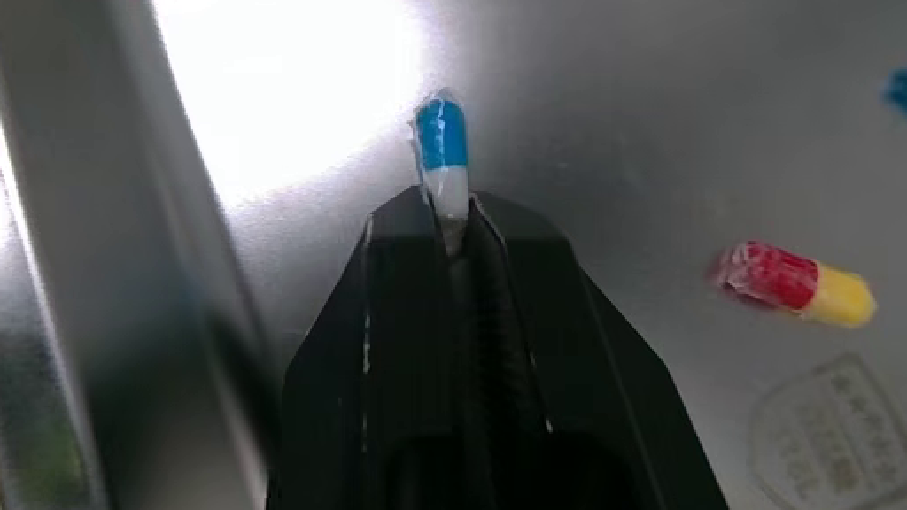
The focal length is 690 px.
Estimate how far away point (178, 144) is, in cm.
10.7
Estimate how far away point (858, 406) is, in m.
0.10
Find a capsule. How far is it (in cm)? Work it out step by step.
Pixel: (759, 271)
Opposite edges: (723, 258), (873, 311)
Span in pixels = √((873 - 723)² + (311 - 258)²) = 159 px
True span ≈ 2.3 cm
Distance from the camera = focal length · true span / span in pixels = 690 · 2.3 / 159 = 10.0 cm
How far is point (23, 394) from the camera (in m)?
0.08
